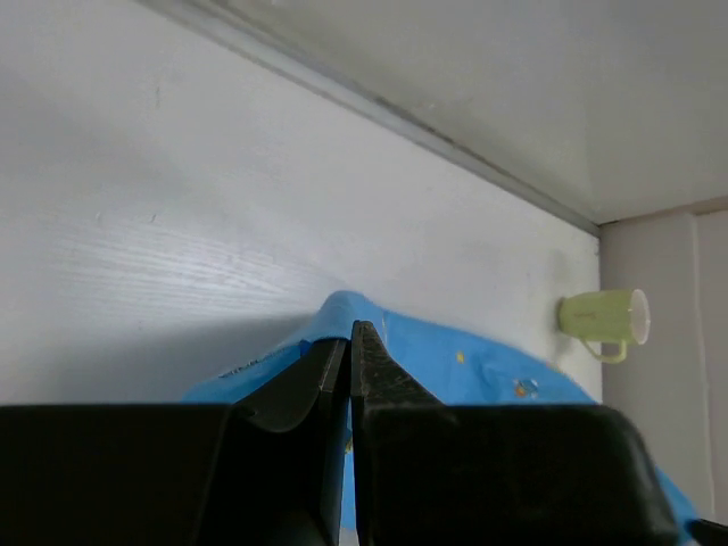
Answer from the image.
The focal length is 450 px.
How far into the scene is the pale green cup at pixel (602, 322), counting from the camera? 65.8 cm
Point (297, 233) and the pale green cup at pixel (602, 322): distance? 49.7 cm
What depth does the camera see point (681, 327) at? 79.1 cm
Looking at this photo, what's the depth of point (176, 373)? 32.2 cm
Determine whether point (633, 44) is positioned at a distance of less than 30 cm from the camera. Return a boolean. false
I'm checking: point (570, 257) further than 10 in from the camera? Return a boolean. true
